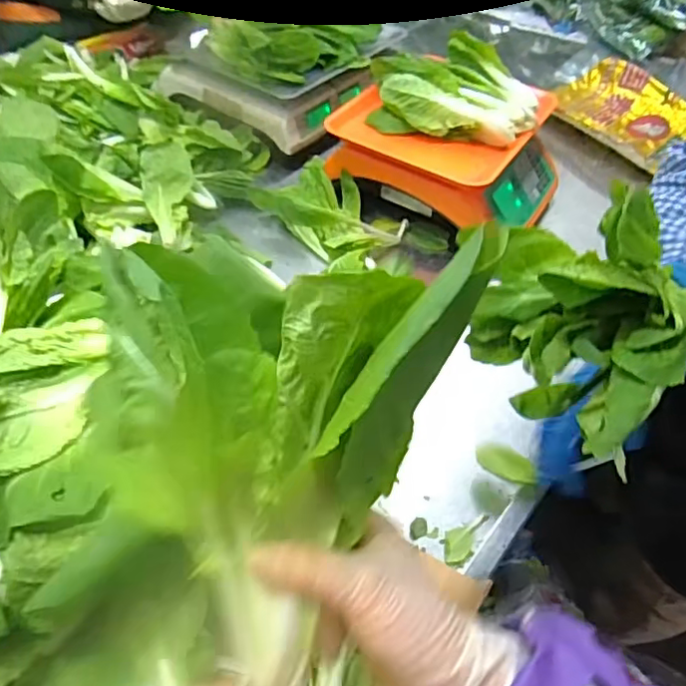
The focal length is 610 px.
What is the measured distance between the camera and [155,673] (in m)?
0.444

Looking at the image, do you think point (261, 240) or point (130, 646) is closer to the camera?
point (130, 646)

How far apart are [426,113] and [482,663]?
0.652 meters

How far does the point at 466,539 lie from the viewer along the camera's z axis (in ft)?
1.772

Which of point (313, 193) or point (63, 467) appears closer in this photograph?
point (63, 467)

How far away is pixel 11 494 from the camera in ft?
1.394

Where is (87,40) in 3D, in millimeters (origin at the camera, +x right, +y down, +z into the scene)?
(-450, -533, 1071)

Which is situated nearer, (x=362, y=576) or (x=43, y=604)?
(x=362, y=576)

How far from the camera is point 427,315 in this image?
247 millimetres

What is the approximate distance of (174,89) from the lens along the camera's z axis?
3.065 feet

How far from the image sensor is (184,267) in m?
0.282

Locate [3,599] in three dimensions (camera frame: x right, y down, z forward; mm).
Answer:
(-224, 169, 401)

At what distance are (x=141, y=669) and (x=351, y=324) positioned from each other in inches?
13.60

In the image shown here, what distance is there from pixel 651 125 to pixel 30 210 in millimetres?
969

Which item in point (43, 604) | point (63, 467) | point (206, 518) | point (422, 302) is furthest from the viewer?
point (63, 467)

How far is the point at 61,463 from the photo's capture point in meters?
0.441

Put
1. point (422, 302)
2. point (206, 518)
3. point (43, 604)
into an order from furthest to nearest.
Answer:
1. point (43, 604)
2. point (206, 518)
3. point (422, 302)

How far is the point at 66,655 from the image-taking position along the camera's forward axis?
442 mm

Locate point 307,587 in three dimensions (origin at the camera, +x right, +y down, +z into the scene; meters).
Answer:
(-0.015, 0.106, 0.262)

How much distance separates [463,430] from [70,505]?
26.93 inches

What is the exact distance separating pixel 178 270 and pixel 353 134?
1.810 feet

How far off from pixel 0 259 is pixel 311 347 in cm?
50.8

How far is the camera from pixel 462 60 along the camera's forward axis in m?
0.814
